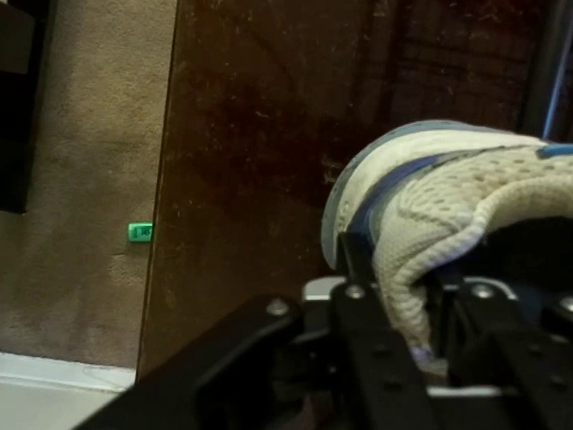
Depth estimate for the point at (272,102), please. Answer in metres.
The depth is 0.373m.
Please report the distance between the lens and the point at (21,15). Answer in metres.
Roughly 0.918m from the viewpoint.
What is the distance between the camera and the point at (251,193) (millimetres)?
Estimated at 383mm.
